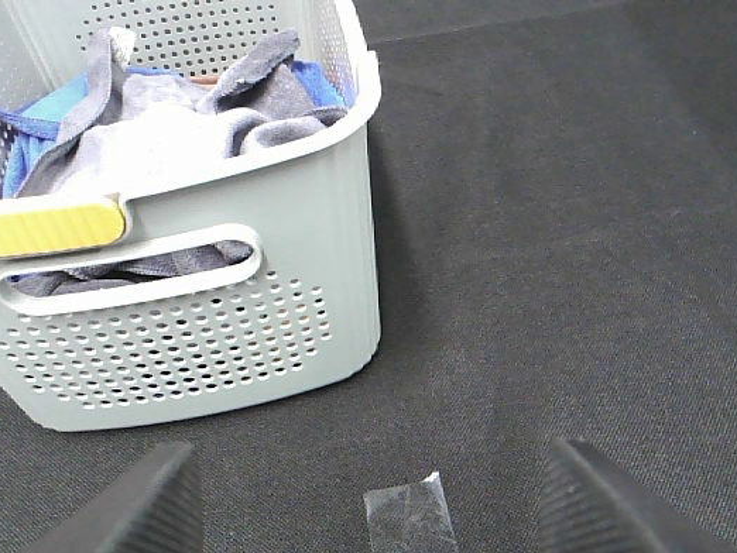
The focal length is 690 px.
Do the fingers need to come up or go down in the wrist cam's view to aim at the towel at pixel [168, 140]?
Shift up.
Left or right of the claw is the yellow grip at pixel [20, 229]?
Looks like left.
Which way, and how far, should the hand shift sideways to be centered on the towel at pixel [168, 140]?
11.7 centimeters left.
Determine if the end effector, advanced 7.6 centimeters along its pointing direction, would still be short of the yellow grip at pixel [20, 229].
Yes
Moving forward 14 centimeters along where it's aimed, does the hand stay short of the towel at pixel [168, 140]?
Yes
